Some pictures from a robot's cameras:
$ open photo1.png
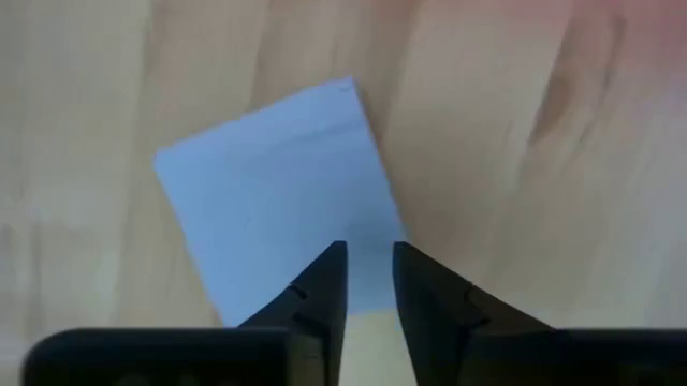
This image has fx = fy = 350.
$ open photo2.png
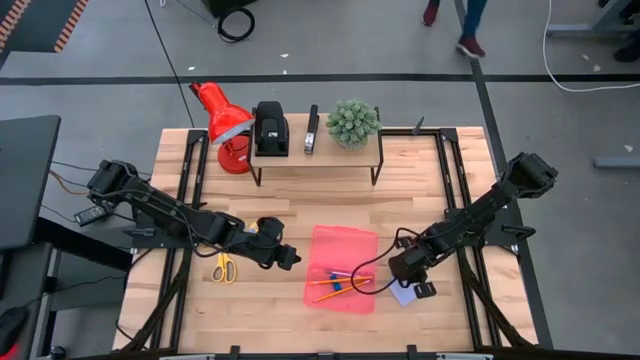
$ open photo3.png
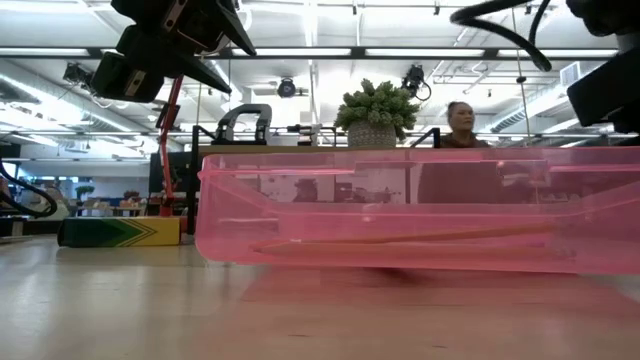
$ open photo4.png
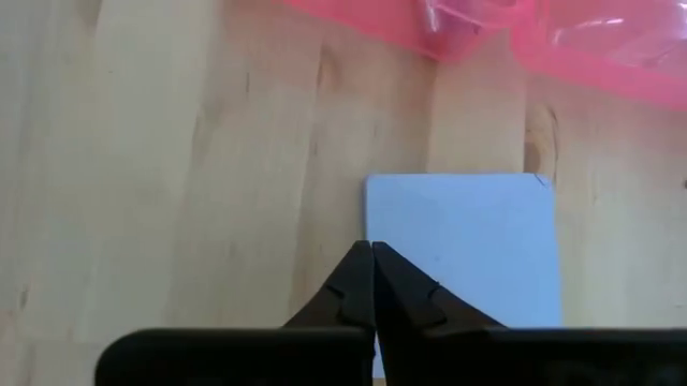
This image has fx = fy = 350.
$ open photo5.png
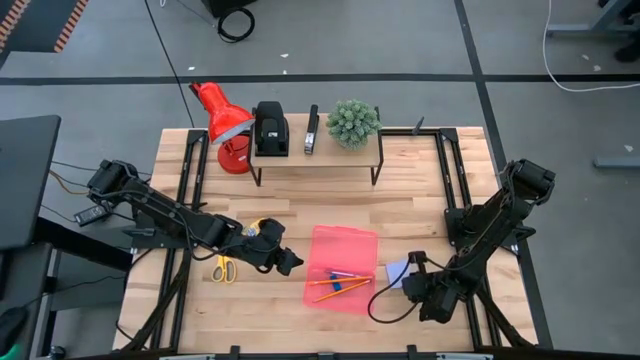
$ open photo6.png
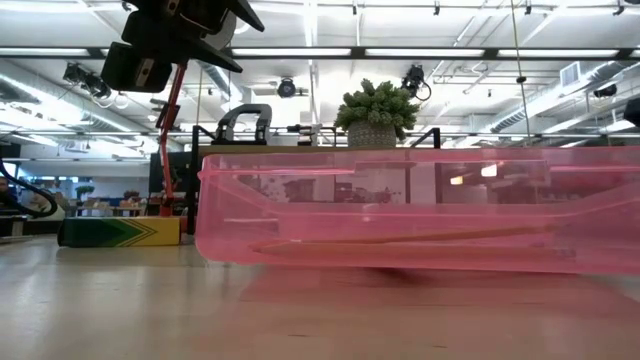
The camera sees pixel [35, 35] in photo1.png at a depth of 0.138 metres.
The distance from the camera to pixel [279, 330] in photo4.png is 0.035 metres.
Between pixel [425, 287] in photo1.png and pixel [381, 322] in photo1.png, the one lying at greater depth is pixel [381, 322] in photo1.png.
